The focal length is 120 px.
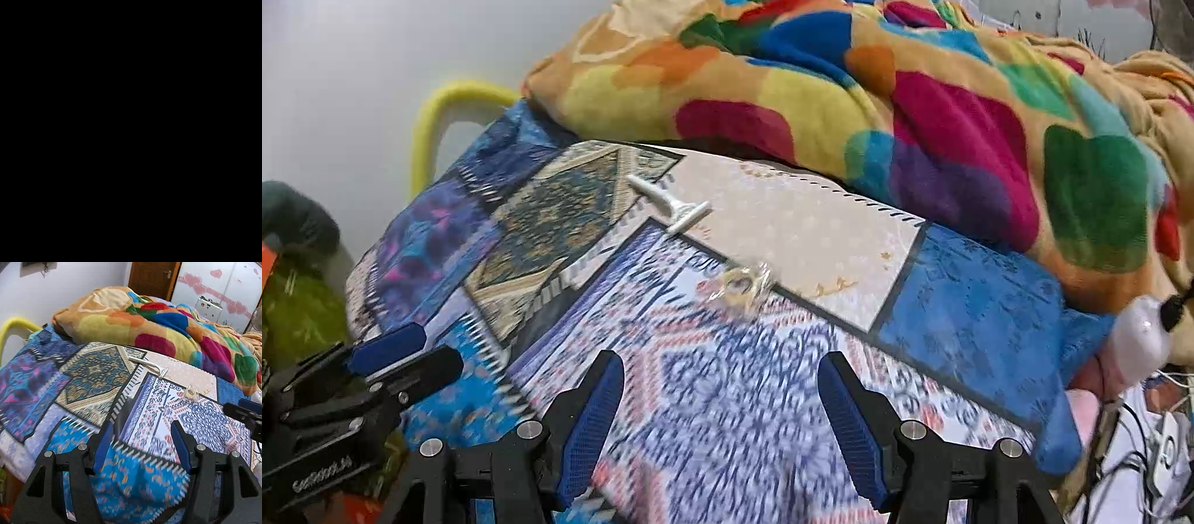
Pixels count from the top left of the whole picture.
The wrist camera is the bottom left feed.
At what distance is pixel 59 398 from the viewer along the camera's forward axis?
9.05 inches

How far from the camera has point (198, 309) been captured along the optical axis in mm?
1183

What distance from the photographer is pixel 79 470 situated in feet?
0.187

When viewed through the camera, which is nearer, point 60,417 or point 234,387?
point 60,417

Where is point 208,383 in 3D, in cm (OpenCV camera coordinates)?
(21.0, -2.7, 29.0)

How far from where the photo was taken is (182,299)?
137.6 cm

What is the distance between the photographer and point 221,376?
340 millimetres

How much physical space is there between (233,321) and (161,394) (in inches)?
88.58

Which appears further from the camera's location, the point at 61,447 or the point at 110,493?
the point at 61,447

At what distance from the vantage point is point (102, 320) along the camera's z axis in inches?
14.71

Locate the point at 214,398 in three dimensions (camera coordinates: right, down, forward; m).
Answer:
(0.208, 0.014, 0.260)

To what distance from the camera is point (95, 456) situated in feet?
0.240

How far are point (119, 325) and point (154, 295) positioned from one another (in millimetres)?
2372

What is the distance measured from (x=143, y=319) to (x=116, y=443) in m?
0.401

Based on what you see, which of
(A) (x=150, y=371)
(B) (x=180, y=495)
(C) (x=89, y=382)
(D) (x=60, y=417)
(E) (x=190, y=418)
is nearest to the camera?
(B) (x=180, y=495)

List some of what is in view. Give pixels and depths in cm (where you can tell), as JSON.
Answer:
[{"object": "bright blanket", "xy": [162, 328], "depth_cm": 36.6}, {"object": "small clear wrapper", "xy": [191, 392]}, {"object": "white razor", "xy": [149, 362], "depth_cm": 29.4}, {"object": "patchwork bedspread", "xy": [85, 374], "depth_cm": 27.2}]

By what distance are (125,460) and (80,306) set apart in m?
0.601

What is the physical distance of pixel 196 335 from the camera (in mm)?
363
